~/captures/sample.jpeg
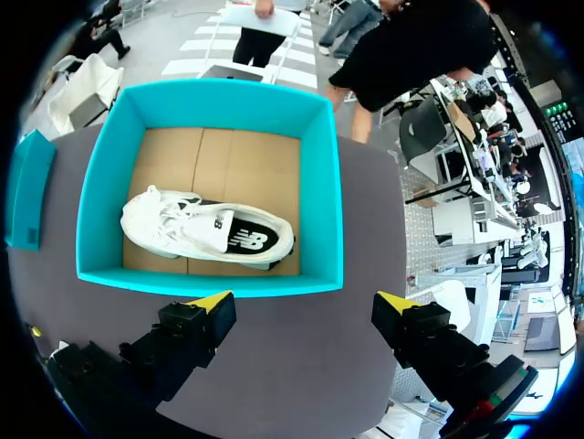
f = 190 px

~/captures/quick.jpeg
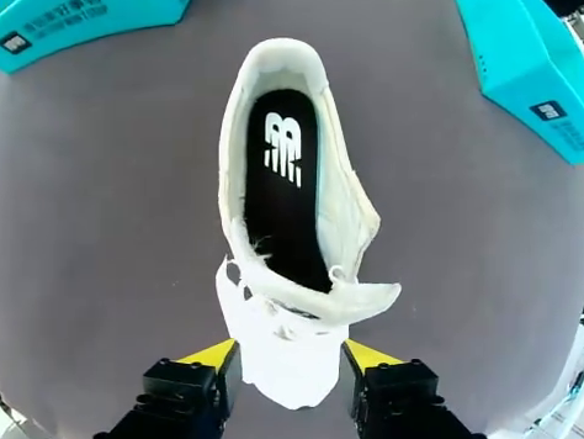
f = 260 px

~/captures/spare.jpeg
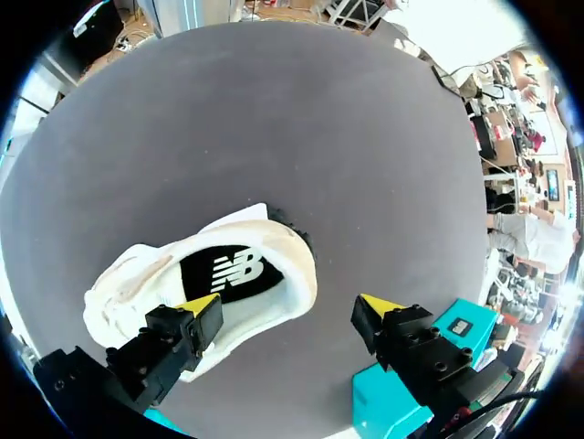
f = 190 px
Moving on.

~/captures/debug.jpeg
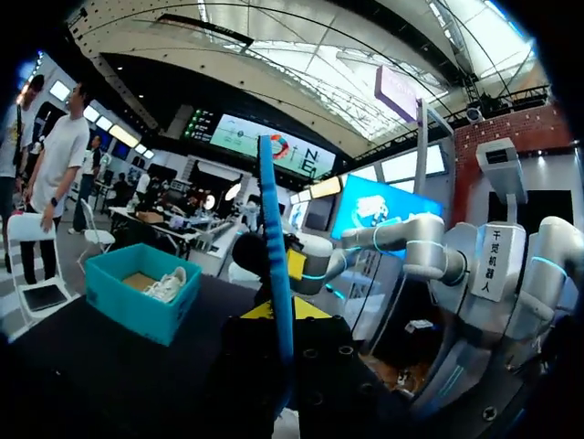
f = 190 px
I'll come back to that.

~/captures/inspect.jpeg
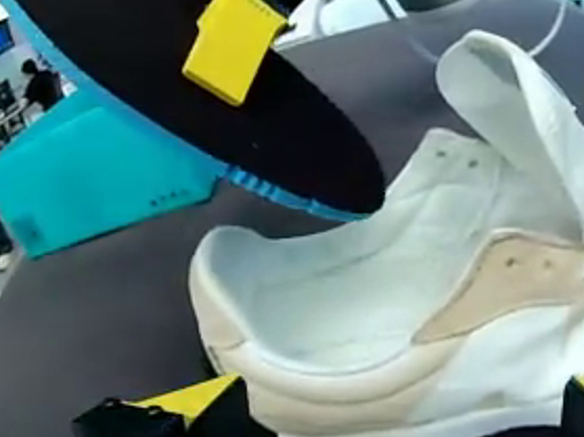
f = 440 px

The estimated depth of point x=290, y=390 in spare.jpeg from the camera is 23.4 centimetres.
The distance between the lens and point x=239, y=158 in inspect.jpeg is 11.7 centimetres.
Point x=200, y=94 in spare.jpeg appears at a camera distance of 17.6 centimetres.
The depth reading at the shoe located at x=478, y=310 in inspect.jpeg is 12.5 centimetres.
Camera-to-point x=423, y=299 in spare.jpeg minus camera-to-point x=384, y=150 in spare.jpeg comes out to 4.7 centimetres.
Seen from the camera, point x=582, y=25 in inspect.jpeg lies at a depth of 58.8 centimetres.
